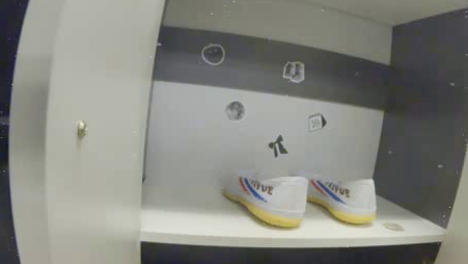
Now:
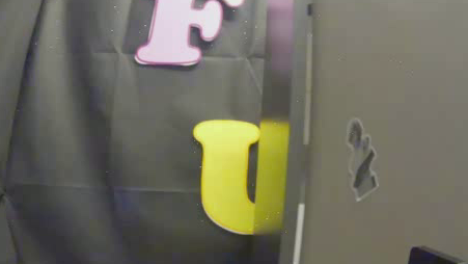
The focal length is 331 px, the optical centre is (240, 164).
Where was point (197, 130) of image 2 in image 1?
hidden
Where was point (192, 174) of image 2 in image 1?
hidden
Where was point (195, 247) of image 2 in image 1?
hidden
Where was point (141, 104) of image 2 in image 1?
hidden
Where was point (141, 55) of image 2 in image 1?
out of view
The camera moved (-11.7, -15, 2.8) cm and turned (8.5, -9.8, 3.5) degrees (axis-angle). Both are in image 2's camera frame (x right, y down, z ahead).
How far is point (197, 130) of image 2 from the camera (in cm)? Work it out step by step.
Same point in image 1: hidden, so can't triangulate
Depth: about 83.5 cm
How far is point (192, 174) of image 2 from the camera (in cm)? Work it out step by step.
Same point in image 1: hidden, so can't triangulate
Depth: about 83.8 cm
